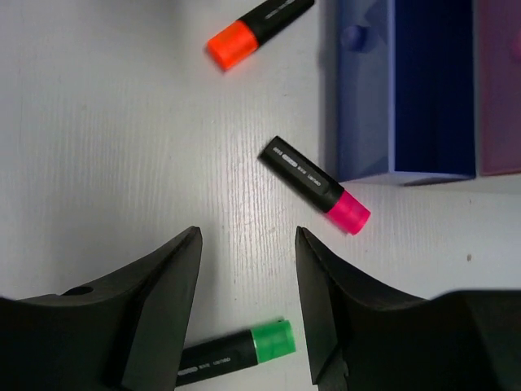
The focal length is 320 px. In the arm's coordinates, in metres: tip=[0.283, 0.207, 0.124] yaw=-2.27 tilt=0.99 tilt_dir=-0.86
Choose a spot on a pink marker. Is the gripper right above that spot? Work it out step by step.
Pink marker: pixel (313, 186)
Going straight down, the gripper lands at: (219, 232)
Offset right in the image: about 0.073 m
Offset up in the image: about 0.038 m
Image right, in the arm's axes = (cos(yaw), sin(yaw)) = (cos(-2.27), sin(-2.27)) = (-0.644, -0.765)
Image up, in the arm's axes = (-sin(yaw), cos(yaw)) = (0.765, -0.644)
Move = offset right * image right + offset up * image up = 0.073 * (-0.644, -0.765) + 0.038 * (0.765, -0.644) = (-0.018, -0.080) m
New position = tip + move = (0.283, 0.207) + (-0.018, -0.080) = (0.265, 0.127) m
Length of the move = sqrt((-0.018)^2 + (-0.080)^2) = 0.082 m
Lined up (within 0.02 m)? 0.082 >= 0.02, so no
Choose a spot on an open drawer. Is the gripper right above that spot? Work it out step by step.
Open drawer: pixel (408, 90)
Going straight down, the gripper lands at: (219, 232)
Offset right in the image: about 0.173 m
Offset up in the image: about 0.134 m
Image right, in the arm's axes = (cos(yaw), sin(yaw)) = (cos(-2.27), sin(-2.27)) = (-0.644, -0.765)
Image up, in the arm's axes = (-sin(yaw), cos(yaw)) = (0.765, -0.644)
Move = offset right * image right + offset up * image up = 0.173 * (-0.644, -0.765) + 0.134 * (0.765, -0.644) = (-0.009, -0.219) m
New position = tip + move = (0.283, 0.207) + (-0.009, -0.219) = (0.274, -0.012) m
Length of the move = sqrt((-0.009)^2 + (-0.219)^2) = 0.219 m
Lined up (within 0.02 m)? 0.219 >= 0.02, so no
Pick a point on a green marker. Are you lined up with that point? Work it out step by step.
Green marker: pixel (235, 346)
Going straight down, the gripper lands at: (219, 232)
Offset right in the image: about 0.012 m
Offset up in the image: about -0.086 m
Image right, in the arm's axes = (cos(yaw), sin(yaw)) = (cos(-2.27), sin(-2.27)) = (-0.644, -0.765)
Image up, in the arm's axes = (-sin(yaw), cos(yaw)) = (0.765, -0.644)
Move = offset right * image right + offset up * image up = 0.012 * (-0.644, -0.765) + (-0.086) * (0.765, -0.644) = (-0.074, 0.046) m
New position = tip + move = (0.283, 0.207) + (-0.074, 0.046) = (0.209, 0.253) m
Length of the move = sqrt((-0.074)^2 + 0.046^2) = 0.087 m
Lined up (within 0.02 m)? 0.087 >= 0.02, so no
